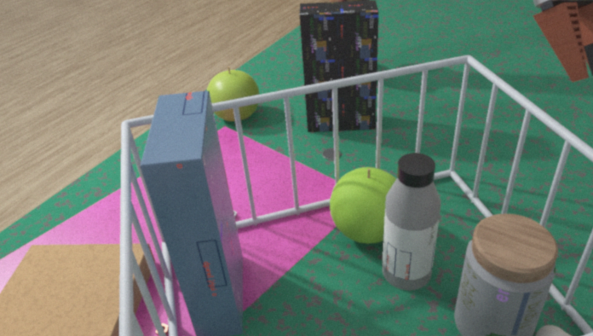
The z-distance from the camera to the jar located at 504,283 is 14 inches.
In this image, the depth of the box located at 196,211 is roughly 14 inches.
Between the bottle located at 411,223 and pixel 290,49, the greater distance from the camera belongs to pixel 290,49.
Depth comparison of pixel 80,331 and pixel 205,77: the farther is pixel 205,77.
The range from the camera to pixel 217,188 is 15 inches.
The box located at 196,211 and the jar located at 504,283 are 9 inches apart.
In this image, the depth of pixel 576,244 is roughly 19 inches.
